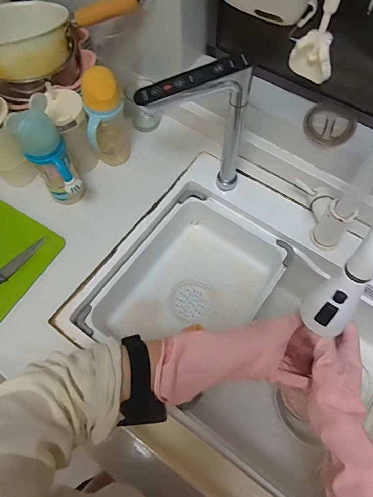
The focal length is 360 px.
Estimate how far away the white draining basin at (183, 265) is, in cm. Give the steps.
Endpoints: (217, 202), (94, 339)
True size ≈ 36.7 cm
Size in pixels = √((217 − 94)² + (339 − 202)²) = 184 px
Distance from the camera = focal length × true size / size in pixels = 360 × 36.7 / 184 = 71.8 cm
